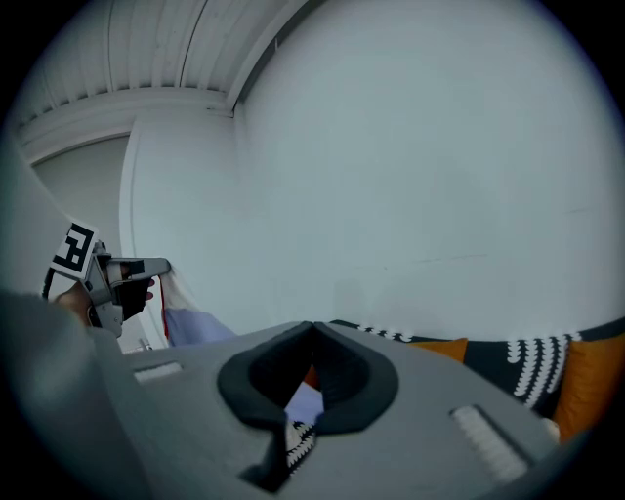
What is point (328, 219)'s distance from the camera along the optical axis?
0.655 meters

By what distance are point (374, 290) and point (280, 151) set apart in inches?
36.35

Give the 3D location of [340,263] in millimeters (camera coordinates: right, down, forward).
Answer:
(123, 59, 654)

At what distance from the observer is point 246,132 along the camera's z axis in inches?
44.24

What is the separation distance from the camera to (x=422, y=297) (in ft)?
1.366

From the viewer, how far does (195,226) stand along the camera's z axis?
0.929 meters

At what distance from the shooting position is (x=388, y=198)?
1.472 feet

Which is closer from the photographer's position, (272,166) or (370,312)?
(370,312)

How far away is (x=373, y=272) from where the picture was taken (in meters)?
0.545

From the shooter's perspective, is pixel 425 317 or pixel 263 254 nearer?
pixel 425 317

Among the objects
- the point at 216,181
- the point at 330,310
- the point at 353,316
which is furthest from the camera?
the point at 216,181

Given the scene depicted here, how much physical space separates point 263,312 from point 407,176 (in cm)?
131.3

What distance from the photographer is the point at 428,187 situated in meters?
0.350

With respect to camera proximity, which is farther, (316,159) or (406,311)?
(316,159)

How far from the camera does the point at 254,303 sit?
1141 millimetres

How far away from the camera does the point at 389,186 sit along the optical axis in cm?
43.6

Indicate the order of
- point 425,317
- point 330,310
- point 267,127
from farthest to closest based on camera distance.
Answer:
point 267,127
point 330,310
point 425,317

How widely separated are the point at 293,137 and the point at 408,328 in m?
1.068

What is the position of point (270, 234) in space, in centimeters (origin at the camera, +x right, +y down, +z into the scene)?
(-31.8, -11.2, 107.2)

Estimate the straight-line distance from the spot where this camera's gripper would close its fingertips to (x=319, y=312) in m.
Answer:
0.793

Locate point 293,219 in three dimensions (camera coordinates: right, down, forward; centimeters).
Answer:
(-11.2, -17.7, 84.0)

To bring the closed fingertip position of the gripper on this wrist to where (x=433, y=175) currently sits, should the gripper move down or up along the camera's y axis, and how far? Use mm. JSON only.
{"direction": "up", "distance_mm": 268}

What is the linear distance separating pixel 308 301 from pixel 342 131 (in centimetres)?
90.3

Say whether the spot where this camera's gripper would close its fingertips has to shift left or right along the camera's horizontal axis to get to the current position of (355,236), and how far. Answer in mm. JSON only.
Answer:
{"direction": "right", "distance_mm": 177}

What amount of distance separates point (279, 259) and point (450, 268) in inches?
37.28

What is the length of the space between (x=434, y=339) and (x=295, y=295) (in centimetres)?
80.7

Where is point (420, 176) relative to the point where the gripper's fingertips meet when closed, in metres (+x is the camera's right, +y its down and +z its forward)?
(0.327, -0.273, 0.251)
